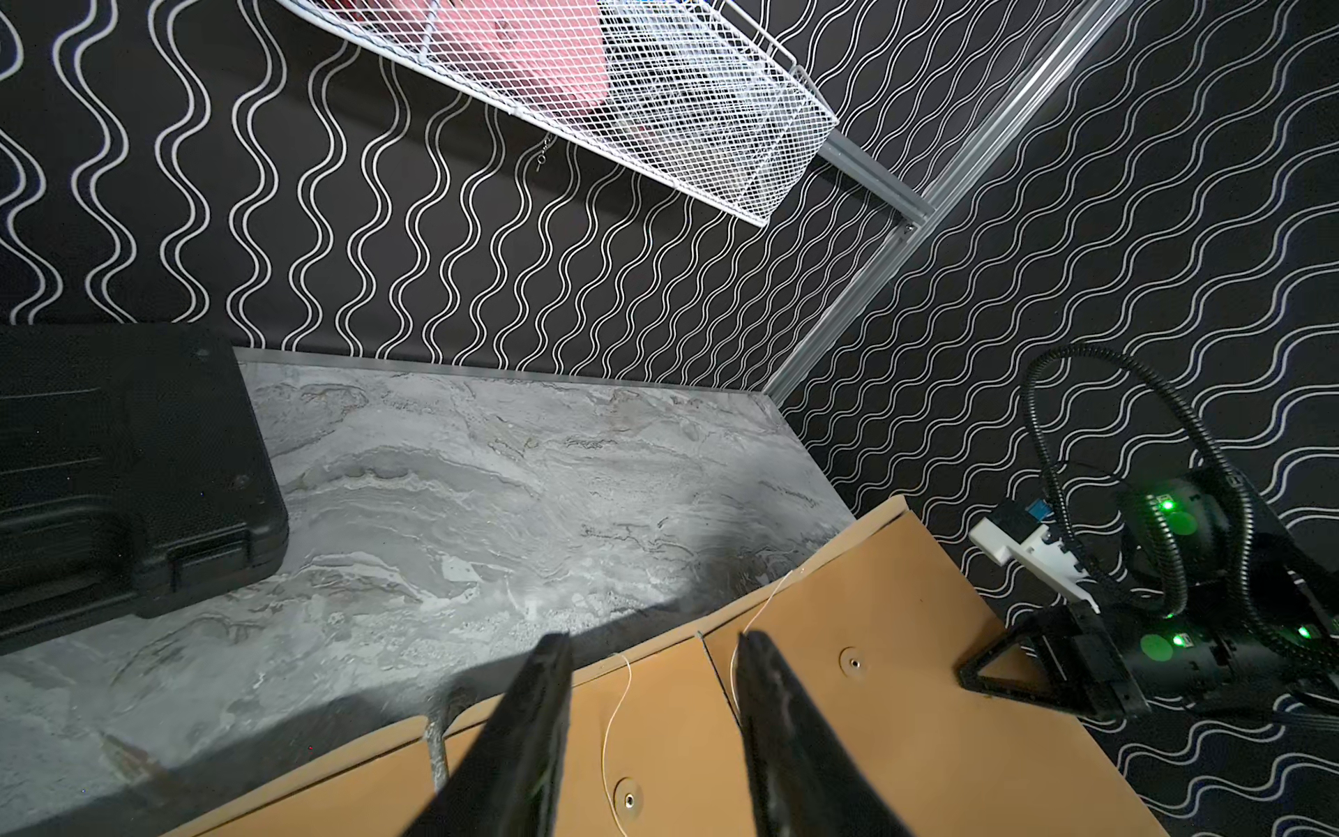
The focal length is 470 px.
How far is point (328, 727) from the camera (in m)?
0.288
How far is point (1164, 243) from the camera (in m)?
0.574
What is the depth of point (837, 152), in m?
0.581
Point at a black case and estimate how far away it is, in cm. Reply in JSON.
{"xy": [141, 503], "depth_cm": 25.9}
